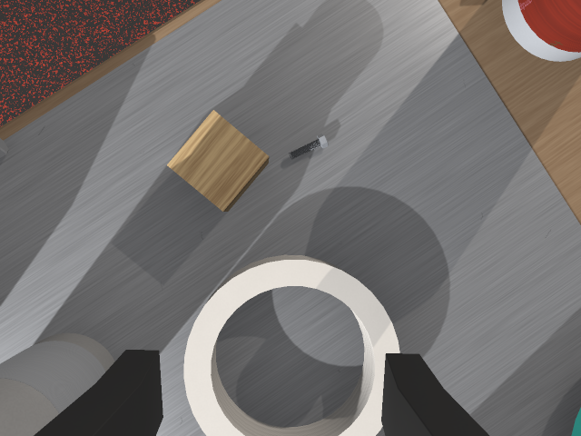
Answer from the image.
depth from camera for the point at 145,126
24 cm
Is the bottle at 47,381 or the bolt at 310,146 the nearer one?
the bottle
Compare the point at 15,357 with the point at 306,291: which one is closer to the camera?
the point at 15,357
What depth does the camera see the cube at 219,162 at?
21 cm
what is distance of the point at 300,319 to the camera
25 cm
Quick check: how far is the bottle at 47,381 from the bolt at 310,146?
15 cm
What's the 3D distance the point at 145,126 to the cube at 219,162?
5 cm
